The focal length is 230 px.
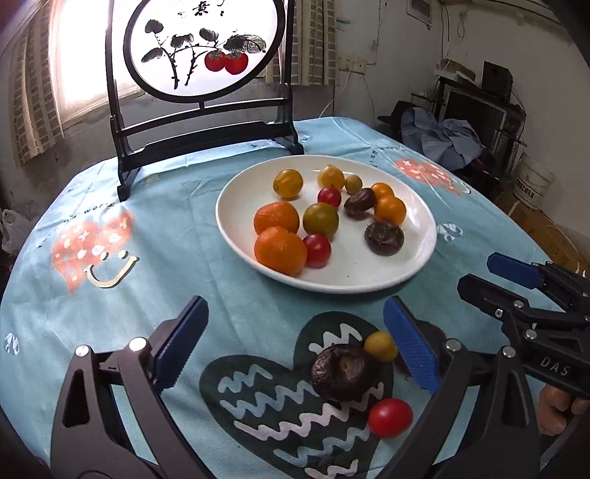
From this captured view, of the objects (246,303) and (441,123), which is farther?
(441,123)

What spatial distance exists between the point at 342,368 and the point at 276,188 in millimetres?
230

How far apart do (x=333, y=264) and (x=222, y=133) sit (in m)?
0.344

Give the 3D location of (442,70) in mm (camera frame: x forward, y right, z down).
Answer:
(883, 900, -995)

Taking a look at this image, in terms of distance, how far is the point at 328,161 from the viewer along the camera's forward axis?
1.155ft

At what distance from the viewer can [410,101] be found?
1162 millimetres

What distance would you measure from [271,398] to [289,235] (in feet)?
0.420

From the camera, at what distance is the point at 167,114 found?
0.782 m

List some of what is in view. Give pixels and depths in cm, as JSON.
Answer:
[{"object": "small yellow cherry tomato", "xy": [380, 345], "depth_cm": 14.1}, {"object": "red cherry tomato", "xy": [390, 417], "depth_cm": 9.6}, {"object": "light blue patterned tablecloth", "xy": [191, 258], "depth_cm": 22.2}, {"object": "dark brown wrinkled round fruit", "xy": [345, 372], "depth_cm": 12.7}]

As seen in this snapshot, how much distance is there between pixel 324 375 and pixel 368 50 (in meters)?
1.426

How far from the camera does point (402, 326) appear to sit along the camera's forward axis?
0.294 feet

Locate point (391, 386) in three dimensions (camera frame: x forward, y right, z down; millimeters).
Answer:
(133, 73, 117)

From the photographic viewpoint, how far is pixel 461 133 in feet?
2.958

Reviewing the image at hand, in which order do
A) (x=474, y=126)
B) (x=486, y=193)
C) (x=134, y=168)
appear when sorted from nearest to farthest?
(x=134, y=168) < (x=486, y=193) < (x=474, y=126)

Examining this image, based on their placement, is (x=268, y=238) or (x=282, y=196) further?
(x=282, y=196)

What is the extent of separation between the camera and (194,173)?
0.356m

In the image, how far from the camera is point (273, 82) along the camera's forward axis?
816 millimetres

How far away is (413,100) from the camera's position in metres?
1.141
